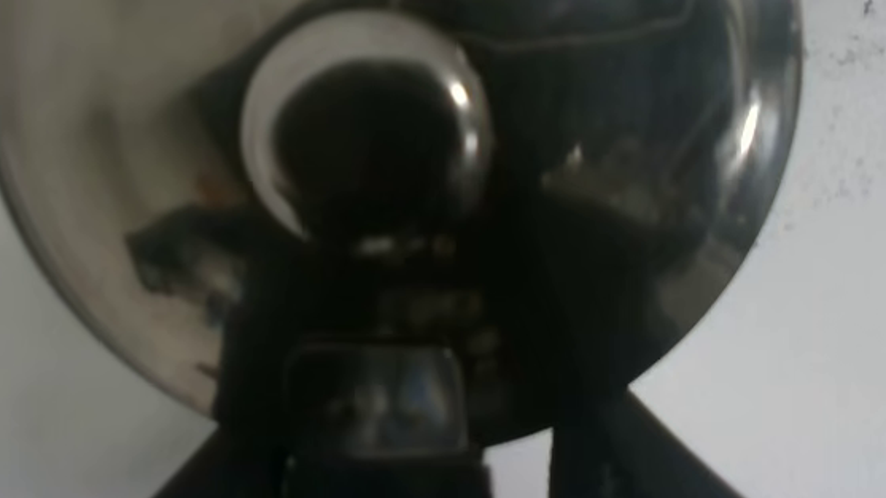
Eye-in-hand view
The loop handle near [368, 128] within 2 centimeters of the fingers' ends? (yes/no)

no

